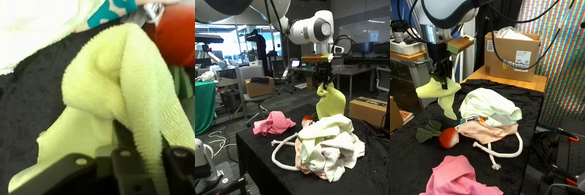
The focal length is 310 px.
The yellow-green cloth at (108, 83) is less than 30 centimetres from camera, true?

Yes

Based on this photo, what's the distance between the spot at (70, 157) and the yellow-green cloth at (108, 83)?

6.1 centimetres

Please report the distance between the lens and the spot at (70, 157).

12.1 centimetres

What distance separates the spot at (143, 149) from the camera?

14.0 centimetres

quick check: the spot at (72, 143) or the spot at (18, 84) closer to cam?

The spot at (72, 143)

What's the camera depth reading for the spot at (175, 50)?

31.8 centimetres

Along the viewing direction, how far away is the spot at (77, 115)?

18.2 centimetres

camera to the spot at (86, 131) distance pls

17.9 centimetres

